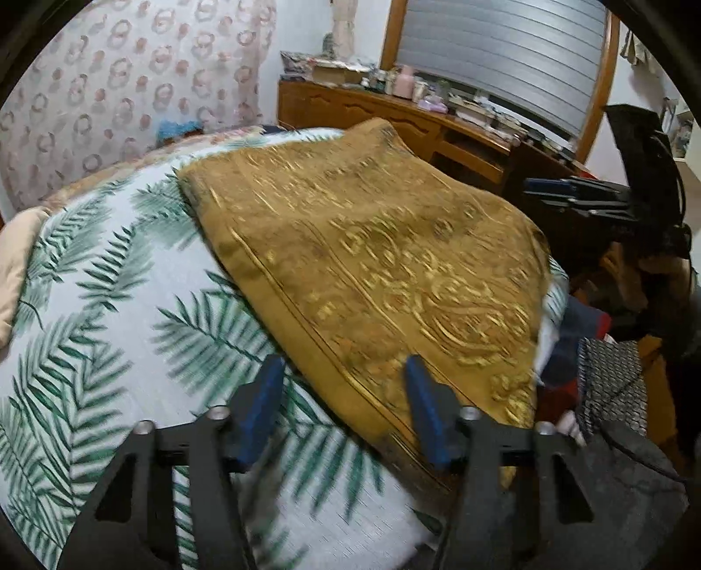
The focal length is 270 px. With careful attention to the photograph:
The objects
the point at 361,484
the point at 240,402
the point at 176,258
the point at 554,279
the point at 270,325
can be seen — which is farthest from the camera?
the point at 554,279

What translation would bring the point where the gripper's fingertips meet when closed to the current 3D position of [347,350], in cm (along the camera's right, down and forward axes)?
(0.2, -0.8, -0.2)

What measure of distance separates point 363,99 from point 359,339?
1.708 meters

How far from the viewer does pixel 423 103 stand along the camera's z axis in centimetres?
118.6

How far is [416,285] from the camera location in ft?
0.533

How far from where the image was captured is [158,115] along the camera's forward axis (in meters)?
1.257

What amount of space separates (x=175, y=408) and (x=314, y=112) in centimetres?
208.3

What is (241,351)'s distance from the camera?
14.4 cm

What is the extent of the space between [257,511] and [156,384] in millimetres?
87

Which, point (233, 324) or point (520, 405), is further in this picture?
point (233, 324)

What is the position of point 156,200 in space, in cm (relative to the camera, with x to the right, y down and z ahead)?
(-20.6, -10.5, 23.1)

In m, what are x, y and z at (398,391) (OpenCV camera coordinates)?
(0.025, 0.044, 0.117)

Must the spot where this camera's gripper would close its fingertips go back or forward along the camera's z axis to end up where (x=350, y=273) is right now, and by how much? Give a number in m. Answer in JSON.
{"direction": "forward", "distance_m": 0.029}

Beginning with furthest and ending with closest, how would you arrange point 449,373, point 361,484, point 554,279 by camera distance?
point 554,279 → point 449,373 → point 361,484

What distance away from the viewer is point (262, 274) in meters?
0.157

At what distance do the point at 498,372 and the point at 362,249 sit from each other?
112mm

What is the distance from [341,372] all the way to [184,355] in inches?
3.60

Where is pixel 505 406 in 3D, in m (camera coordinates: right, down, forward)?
(0.086, 0.059, 0.116)

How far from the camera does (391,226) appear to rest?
189mm

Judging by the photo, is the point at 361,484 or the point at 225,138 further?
the point at 225,138

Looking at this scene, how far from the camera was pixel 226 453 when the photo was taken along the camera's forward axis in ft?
0.200

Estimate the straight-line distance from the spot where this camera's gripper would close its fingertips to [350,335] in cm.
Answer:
1.6

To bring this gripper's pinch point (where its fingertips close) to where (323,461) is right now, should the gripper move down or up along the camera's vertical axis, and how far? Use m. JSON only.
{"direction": "down", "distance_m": 0.044}

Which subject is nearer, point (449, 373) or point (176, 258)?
point (449, 373)

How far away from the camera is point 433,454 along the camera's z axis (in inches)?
2.64

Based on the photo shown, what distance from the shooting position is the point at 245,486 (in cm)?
9.7

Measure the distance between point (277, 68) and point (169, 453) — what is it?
2560 mm
